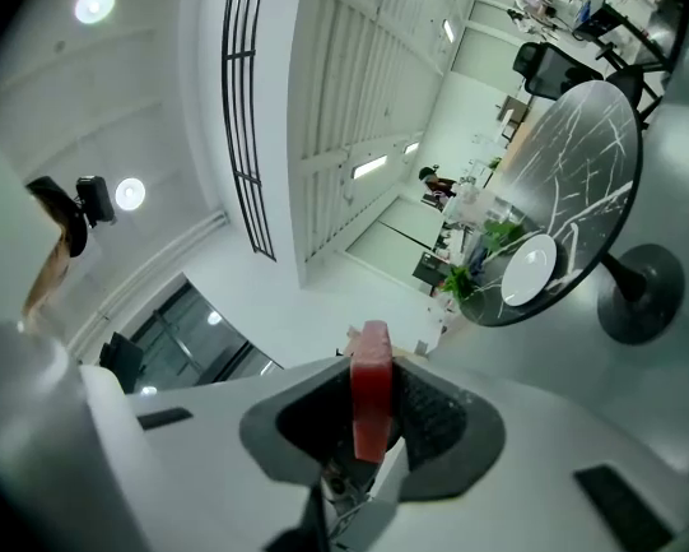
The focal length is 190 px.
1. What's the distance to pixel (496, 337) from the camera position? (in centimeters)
124.8 centimeters
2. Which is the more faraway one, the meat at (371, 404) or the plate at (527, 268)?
The plate
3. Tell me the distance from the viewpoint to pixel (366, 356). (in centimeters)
9.3 centimeters
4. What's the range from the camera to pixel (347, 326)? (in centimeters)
306.5 centimeters
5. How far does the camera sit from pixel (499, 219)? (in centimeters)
46.9 centimeters
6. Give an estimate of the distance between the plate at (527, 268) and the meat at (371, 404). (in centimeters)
39.5 centimeters
